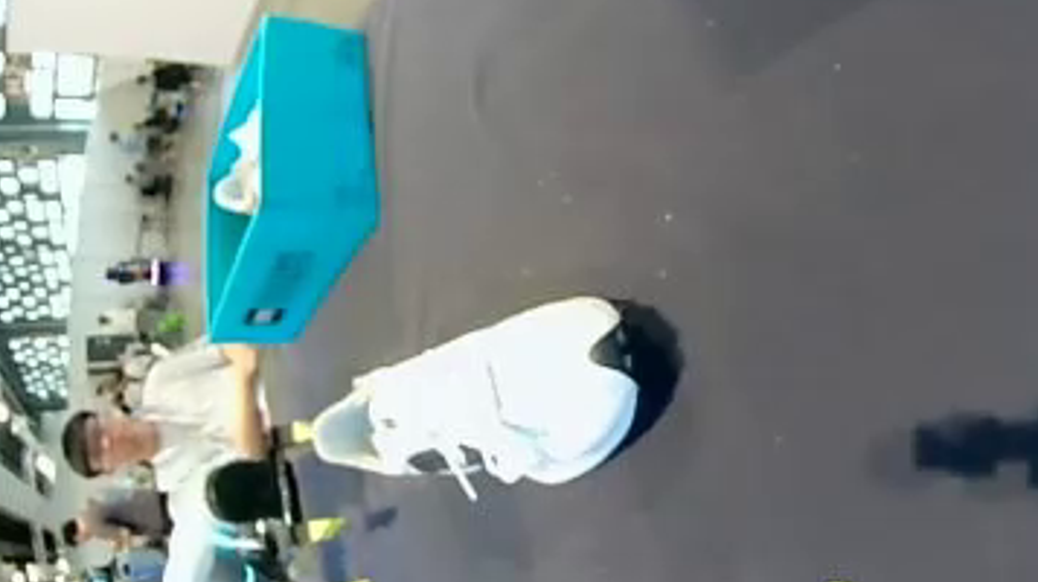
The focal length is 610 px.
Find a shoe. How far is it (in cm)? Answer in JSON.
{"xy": [507, 394], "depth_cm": 34.6}
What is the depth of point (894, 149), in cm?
25.1
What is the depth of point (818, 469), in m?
0.290
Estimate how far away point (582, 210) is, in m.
0.398
